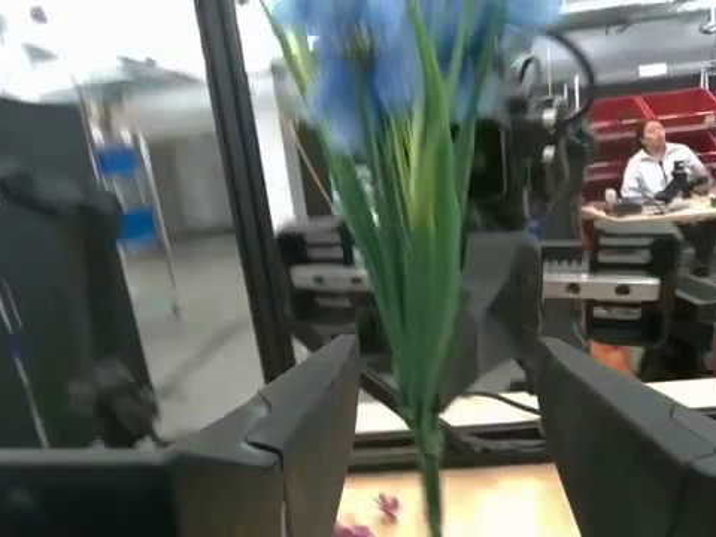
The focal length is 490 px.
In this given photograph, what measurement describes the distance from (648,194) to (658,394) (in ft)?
11.260

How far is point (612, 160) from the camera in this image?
3385mm

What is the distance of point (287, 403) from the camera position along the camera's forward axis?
7.2 centimetres

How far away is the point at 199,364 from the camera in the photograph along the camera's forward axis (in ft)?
11.326

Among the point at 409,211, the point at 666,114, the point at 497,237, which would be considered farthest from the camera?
the point at 666,114

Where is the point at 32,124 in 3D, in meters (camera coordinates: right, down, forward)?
(-1.502, -0.668, 2.382)

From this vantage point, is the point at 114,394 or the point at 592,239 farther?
the point at 114,394

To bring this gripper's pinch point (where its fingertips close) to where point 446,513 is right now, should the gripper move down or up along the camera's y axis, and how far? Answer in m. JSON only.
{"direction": "down", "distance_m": 0.262}

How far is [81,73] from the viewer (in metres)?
3.791

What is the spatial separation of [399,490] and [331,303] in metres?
0.433

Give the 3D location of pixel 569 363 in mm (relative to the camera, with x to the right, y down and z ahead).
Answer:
(40, 18, 87)

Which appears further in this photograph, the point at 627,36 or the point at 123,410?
the point at 627,36

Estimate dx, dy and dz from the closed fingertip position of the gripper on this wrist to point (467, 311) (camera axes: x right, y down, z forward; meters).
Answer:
(0.019, -0.003, 0.067)

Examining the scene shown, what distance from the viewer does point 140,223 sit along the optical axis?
4.140 m

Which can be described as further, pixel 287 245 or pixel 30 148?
pixel 30 148

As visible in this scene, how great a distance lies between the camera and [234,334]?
3.916 meters

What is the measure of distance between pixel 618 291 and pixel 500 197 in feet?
0.215

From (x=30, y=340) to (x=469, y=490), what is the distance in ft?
7.651

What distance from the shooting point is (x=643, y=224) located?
0.631ft

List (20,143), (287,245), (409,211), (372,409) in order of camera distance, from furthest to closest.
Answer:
(20,143) → (372,409) → (287,245) → (409,211)

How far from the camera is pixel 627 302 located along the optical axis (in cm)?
19.9

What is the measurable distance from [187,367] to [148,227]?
1370mm

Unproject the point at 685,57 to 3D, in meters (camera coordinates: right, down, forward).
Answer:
(2.589, -1.673, 3.553)

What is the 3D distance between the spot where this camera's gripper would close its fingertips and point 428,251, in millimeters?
36

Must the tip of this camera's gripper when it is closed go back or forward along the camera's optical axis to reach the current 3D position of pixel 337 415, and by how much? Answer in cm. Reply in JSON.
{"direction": "back", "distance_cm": 2.5}

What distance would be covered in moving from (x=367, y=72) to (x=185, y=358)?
12.276ft

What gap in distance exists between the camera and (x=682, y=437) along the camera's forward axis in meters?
0.059
